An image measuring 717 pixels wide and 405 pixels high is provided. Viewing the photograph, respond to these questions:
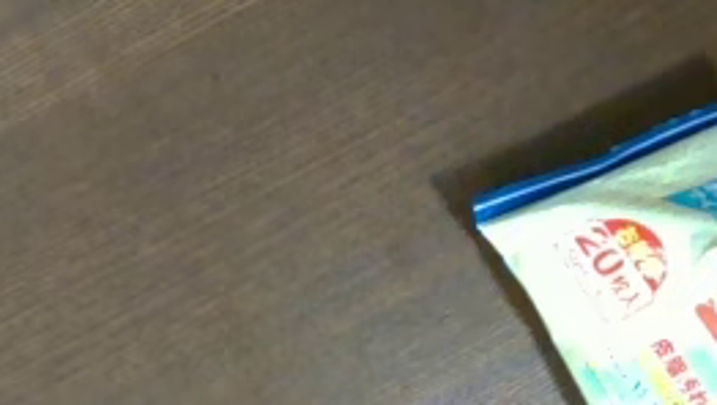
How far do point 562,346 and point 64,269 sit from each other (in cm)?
20.3

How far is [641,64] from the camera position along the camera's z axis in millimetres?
415

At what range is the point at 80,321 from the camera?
1.167ft

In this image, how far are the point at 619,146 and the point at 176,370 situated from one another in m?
0.213

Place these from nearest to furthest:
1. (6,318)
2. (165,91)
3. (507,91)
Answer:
(6,318) → (165,91) → (507,91)

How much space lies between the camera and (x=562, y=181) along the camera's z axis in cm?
38.3

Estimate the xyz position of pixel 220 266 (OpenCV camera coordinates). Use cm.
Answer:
(-5.8, 2.7, 36.9)

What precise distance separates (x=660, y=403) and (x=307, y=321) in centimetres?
13.8

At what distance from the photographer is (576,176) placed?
38.4 centimetres

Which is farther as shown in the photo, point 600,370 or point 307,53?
point 307,53

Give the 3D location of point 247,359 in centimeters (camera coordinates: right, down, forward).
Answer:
(-4.6, 6.5, 36.5)

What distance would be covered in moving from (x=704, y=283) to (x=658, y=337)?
0.027 metres

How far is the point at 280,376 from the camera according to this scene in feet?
1.203

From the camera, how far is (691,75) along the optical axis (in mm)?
418

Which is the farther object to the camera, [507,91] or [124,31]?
[507,91]

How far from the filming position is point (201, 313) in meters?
0.365

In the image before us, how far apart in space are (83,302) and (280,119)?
11.4 centimetres

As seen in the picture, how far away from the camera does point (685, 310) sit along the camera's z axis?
36.4cm

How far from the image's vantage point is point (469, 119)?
39.8 cm

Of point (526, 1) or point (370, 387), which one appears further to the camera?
point (526, 1)

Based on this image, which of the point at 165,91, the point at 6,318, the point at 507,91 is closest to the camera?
the point at 6,318

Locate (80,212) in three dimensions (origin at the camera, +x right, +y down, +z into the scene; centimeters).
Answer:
(-11.7, 0.4, 36.3)

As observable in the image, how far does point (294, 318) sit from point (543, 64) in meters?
0.157
